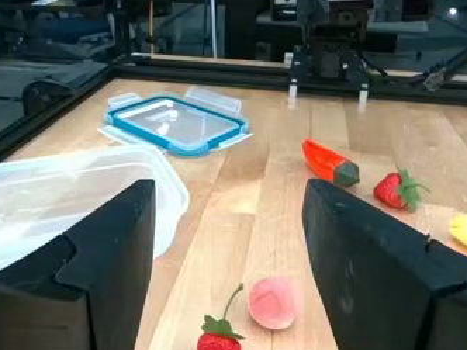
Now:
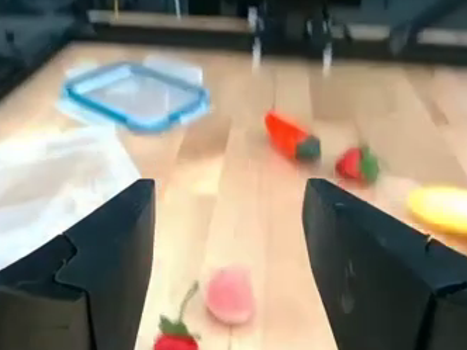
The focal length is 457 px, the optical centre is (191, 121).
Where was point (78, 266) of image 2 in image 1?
on the gripper
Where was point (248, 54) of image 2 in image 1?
[284, 90]
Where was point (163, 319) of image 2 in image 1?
[208, 320]
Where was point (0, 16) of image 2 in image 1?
[40, 62]
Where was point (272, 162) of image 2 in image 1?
hidden
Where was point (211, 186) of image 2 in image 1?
[251, 205]
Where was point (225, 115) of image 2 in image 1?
[264, 144]
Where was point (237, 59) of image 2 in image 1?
[274, 95]
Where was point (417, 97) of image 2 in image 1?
[455, 133]
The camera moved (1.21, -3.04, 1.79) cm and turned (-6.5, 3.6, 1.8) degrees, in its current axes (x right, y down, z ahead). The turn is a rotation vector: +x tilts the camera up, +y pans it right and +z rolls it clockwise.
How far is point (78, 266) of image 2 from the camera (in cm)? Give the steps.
Match in image 1: it moves with the camera, so can't triangulate
Depth by eye ≈ 6.5 cm
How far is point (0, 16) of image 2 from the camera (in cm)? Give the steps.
Match in image 1: (40, 62)
Lens distortion: small
With the camera's turn undone = (40, 62) rotated by (6.5, -3.6, -1.8) degrees = (1, 12)
Disparity in y = 12 − 16 = -4 px, too small to triangulate
Depth by eye ≈ 359.1 cm
